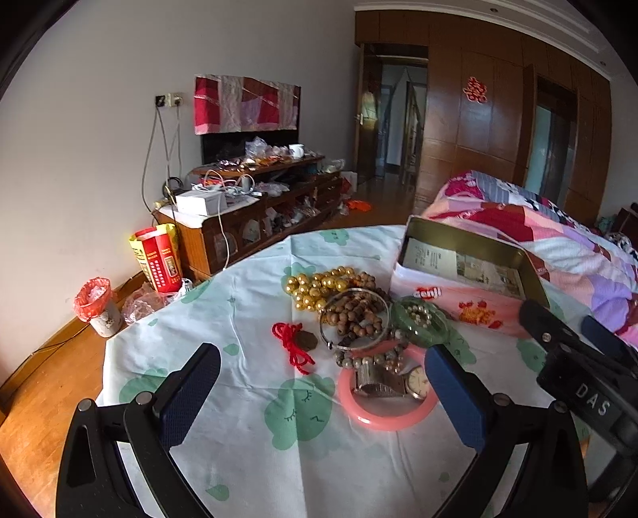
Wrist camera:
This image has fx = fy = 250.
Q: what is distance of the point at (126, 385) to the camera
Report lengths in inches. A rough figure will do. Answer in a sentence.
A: In camera coordinates, the point at (126, 385) has a depth of 5 in.
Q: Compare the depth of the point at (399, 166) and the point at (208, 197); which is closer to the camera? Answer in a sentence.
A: Depth-wise, of the point at (399, 166) and the point at (208, 197), the nearer is the point at (208, 197).
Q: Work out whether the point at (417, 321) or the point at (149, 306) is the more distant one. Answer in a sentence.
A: Depth comparison of the point at (417, 321) and the point at (149, 306): the farther is the point at (149, 306).
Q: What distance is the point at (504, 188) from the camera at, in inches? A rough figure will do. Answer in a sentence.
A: The scene depth at the point at (504, 188) is 41 in.
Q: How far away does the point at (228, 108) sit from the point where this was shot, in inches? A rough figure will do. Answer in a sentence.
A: The depth of the point at (228, 108) is 45 in.
